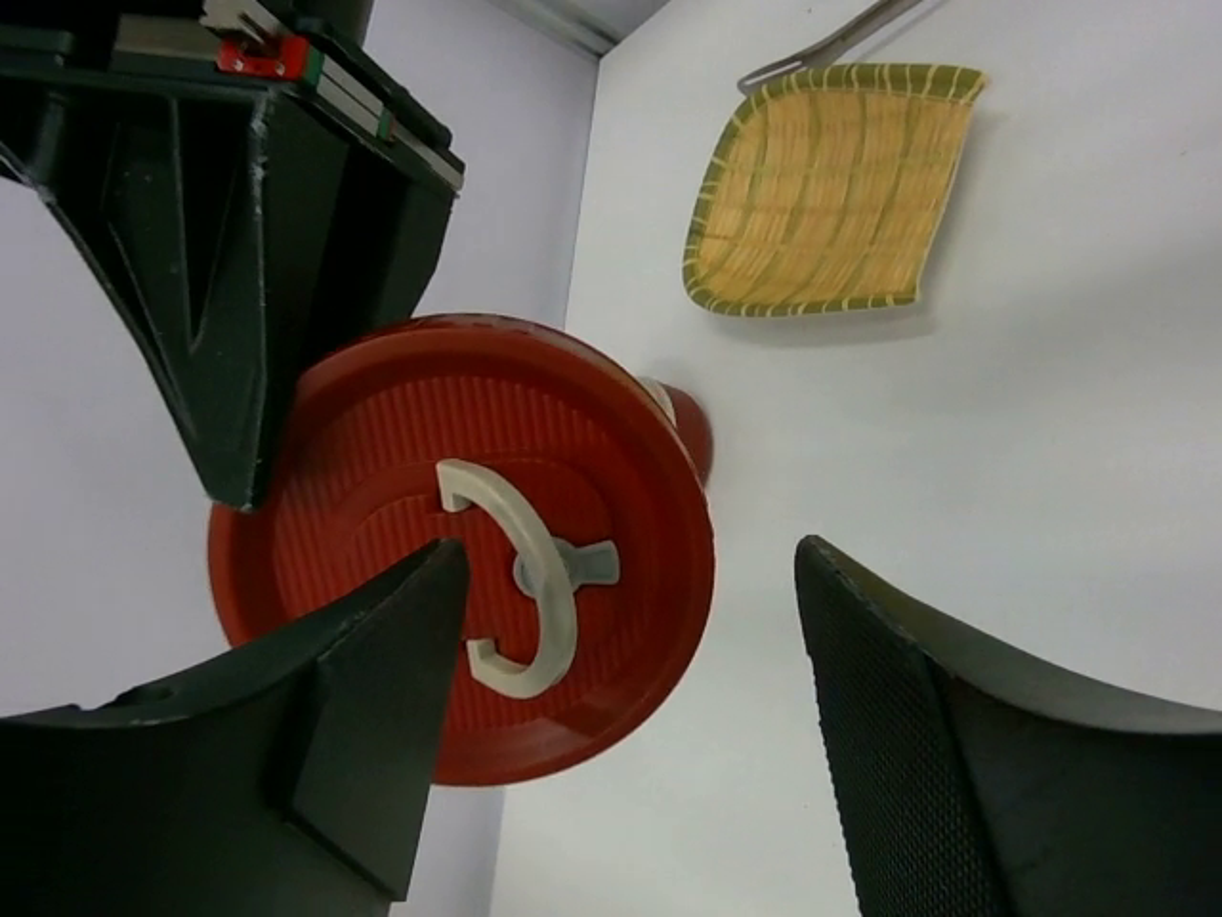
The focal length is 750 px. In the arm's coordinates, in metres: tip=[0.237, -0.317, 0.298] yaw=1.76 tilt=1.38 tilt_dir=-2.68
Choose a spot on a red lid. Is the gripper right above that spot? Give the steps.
Red lid: at (506, 396)
Spot straight below the gripper: (1186, 652)
Gap right in the picture ≈ -0.016 m
Gap up in the picture ≈ 0.036 m
Picture right, in the arm's axes = (cos(yaw), sin(yaw)) = (cos(1.76), sin(1.76)) = (-0.188, 0.982)
Picture up, in the arm's axes = (-sin(yaw), cos(yaw)) = (-0.982, -0.188)
Move = gap right × picture right + gap up × picture up = -0.016 × (-0.188, 0.982) + 0.036 × (-0.982, -0.188) = (-0.032, -0.022) m
Target = tip + move = (0.237, -0.317) + (-0.032, -0.022) = (0.205, -0.339) m
Distance to move = √((-0.032)² + (-0.022)²) = 0.039 m
Lined up (within 0.02 m)? 0.039 ≥ 0.02, so no
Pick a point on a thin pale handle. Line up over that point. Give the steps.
Thin pale handle: at (464, 482)
Spot straight below the gripper: (1186, 652)
Gap right in the picture ≈ -0.025 m
Gap up in the picture ≈ 0.017 m
Picture right, in the arm's axes = (cos(yaw), sin(yaw)) = (cos(1.76), sin(1.76)) = (-0.188, 0.982)
Picture up, in the arm's axes = (-sin(yaw), cos(yaw)) = (-0.982, -0.188)
Move = gap right × picture right + gap up × picture up = -0.025 × (-0.188, 0.982) + 0.017 × (-0.982, -0.188) = (-0.012, -0.028) m
Target = tip + move = (0.237, -0.317) + (-0.012, -0.028) = (0.225, -0.345) m
Distance to move = √((-0.012)² + (-0.028)²) = 0.030 m
Lined up before moving (within 0.02 m)? 0.030 ≥ 0.02, so no
